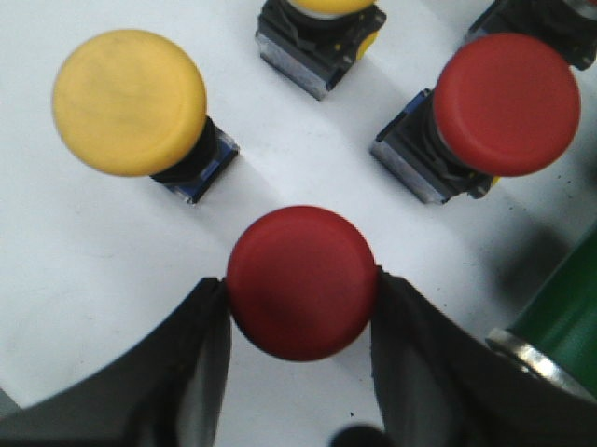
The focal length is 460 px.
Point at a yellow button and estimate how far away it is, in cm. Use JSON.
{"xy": [130, 101], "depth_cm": 11.5}
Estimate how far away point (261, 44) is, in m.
0.181
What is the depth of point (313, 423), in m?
0.183
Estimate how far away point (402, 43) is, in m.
0.199
